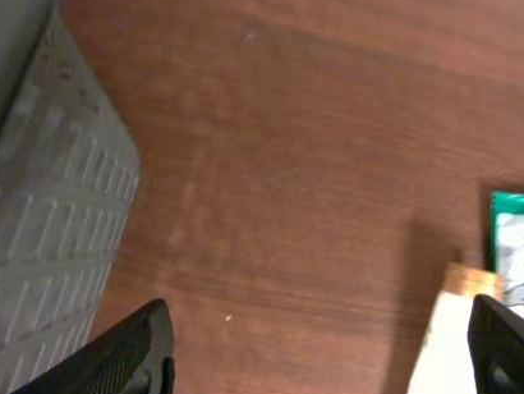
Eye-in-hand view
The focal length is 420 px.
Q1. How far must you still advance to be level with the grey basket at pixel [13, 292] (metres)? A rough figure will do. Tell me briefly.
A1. 0.06 meters along the approach axis.

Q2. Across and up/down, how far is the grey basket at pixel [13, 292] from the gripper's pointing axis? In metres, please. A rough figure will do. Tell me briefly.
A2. Go 0.13 meters left and 0.05 meters down.

